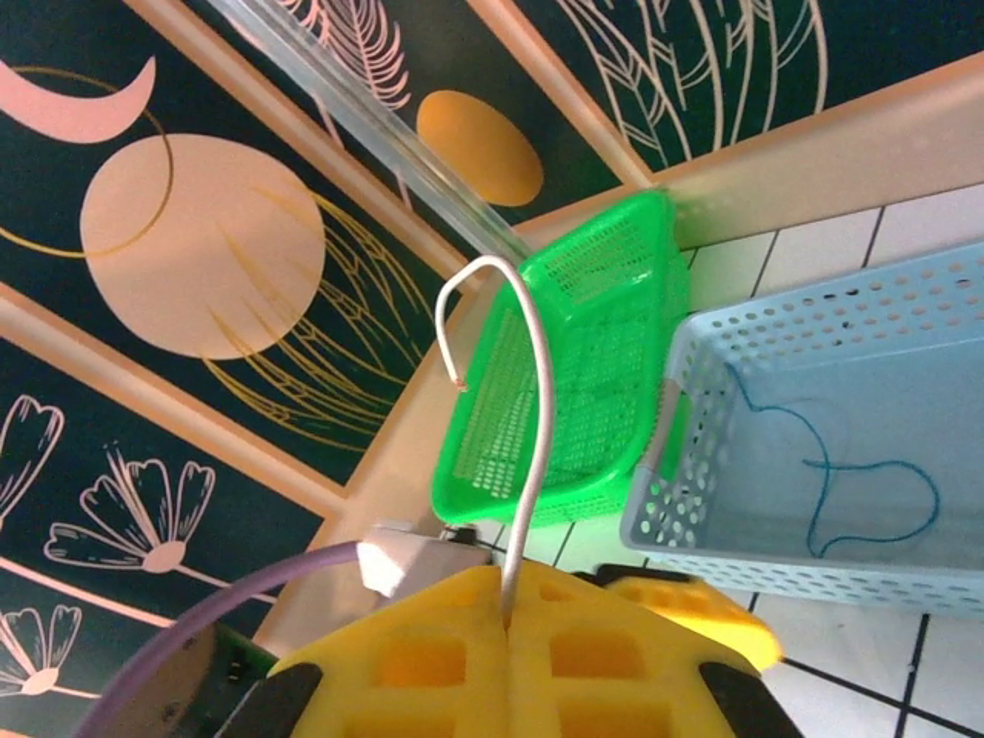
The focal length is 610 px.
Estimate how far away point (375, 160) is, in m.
0.786
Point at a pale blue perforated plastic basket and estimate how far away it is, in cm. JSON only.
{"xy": [827, 483], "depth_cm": 42.3}
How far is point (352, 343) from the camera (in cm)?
76.9
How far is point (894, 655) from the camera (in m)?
0.340
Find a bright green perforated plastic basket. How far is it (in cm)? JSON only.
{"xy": [609, 285], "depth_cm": 75.3}
